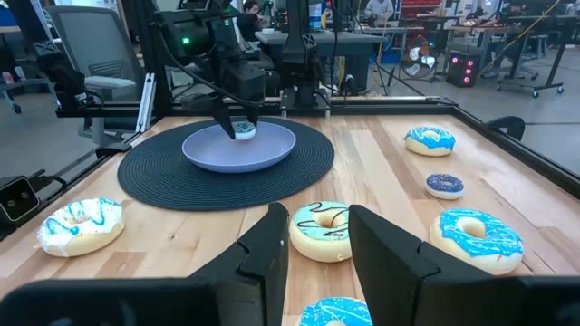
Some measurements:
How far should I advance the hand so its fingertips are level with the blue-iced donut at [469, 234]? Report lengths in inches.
Close to 6.5 inches.
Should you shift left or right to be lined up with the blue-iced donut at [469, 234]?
I'd say right.
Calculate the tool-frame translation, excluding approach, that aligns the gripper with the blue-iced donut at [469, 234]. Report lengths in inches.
Move 7.0 inches right and 4.8 inches down.
